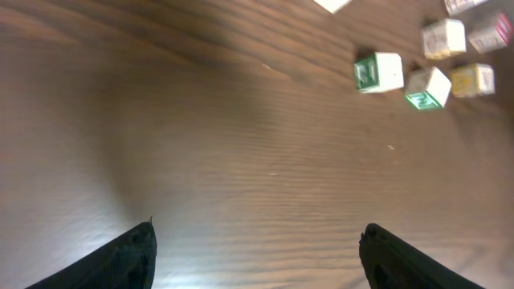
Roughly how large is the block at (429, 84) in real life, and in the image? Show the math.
Actual size ≈ 4.6 cm
Opposite edges: (420, 109), (436, 68)
Size in the image = √((436 - 420)² + (109 - 68)²) = 44 px
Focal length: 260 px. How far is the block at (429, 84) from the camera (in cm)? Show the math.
Depth = focal length × actual size / size in the image = 260 × 4.6 / 44 = 27.2 cm
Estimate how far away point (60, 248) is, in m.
0.162
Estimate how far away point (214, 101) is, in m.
0.204
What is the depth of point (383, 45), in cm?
28.0
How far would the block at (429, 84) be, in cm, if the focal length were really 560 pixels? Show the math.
Depth = focal length × actual size / size in the image = 560 × 4.6 / 44 = 58.5 cm
